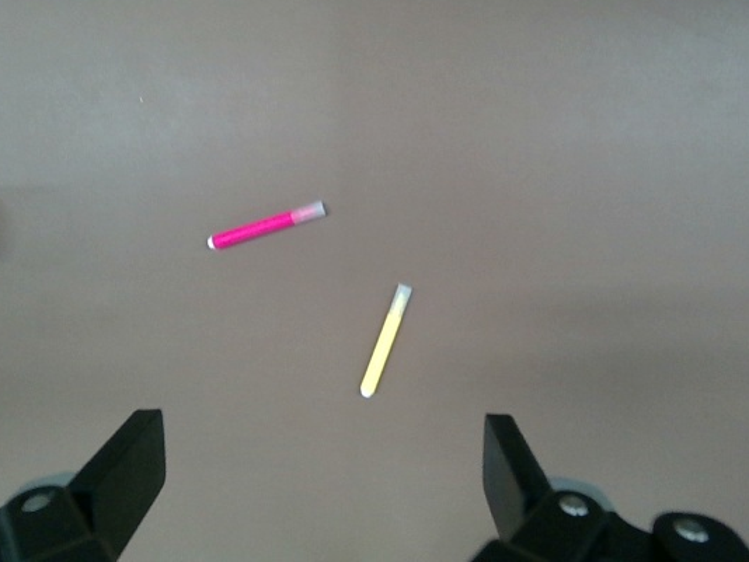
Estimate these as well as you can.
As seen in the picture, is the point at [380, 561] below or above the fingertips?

Below

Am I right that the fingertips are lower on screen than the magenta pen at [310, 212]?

Yes

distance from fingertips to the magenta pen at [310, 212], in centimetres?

Approx. 44.6 centimetres

